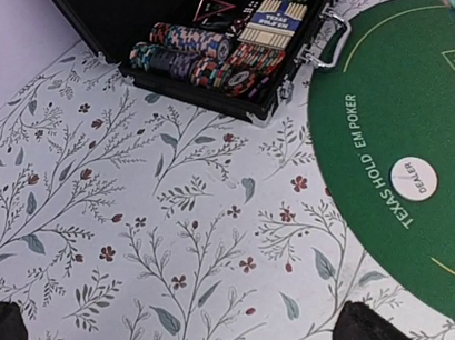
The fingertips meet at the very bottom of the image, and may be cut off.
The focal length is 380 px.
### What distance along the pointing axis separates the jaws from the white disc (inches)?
7.9

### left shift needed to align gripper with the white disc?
no

